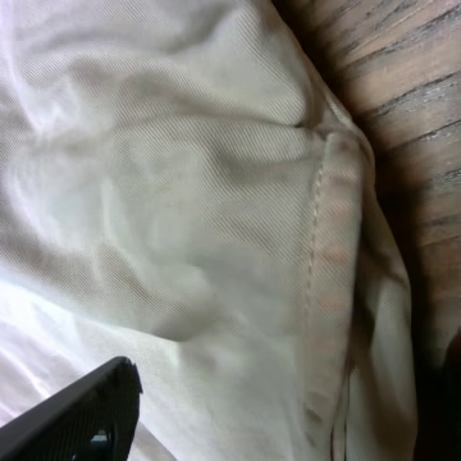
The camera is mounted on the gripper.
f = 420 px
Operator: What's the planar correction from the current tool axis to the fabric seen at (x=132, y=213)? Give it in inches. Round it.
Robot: left 2 in, then up 1 in
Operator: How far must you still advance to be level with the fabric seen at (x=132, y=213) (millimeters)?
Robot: 42 mm
